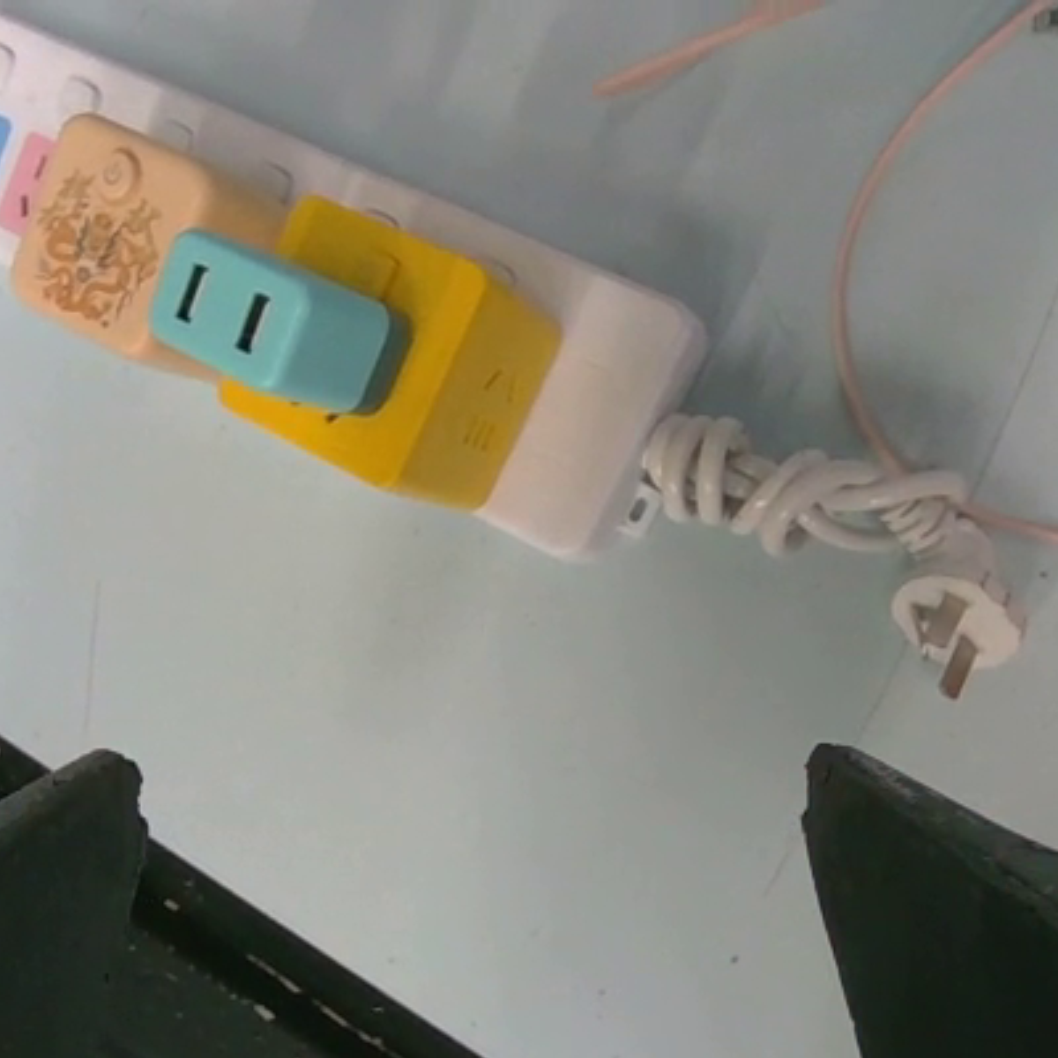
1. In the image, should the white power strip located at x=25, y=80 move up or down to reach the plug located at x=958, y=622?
Down
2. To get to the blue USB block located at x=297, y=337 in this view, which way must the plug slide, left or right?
Left
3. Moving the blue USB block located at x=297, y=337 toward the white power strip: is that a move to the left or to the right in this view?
Left
